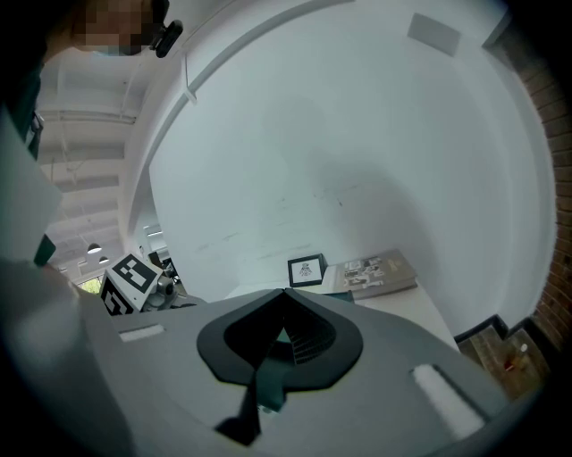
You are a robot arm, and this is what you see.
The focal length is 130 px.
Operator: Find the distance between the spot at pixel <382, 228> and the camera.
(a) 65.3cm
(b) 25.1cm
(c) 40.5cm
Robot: (c)
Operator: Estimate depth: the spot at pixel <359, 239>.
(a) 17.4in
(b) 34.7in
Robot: (a)
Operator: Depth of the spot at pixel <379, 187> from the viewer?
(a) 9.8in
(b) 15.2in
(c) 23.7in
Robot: (b)
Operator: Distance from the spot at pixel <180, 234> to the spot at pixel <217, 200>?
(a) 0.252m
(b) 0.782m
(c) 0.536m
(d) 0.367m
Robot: (c)
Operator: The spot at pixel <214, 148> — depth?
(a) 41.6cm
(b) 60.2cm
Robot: (b)
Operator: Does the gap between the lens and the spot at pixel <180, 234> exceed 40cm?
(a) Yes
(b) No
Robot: (a)
